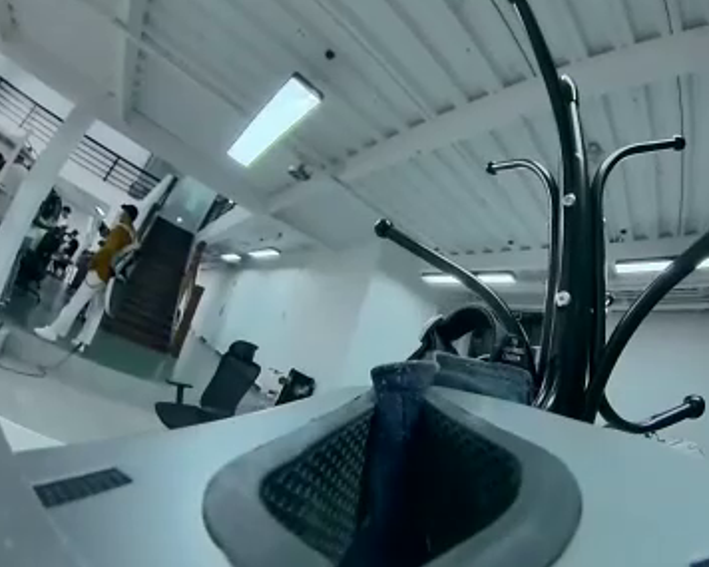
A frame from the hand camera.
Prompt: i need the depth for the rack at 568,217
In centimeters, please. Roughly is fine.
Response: 22

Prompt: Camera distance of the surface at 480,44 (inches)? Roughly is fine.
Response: 46

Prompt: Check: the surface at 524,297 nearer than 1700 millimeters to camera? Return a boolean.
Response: false

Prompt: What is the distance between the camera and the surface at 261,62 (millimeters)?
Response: 1740

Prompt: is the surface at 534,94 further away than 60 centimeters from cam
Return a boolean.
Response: true

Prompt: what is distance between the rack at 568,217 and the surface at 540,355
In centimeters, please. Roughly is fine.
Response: 12

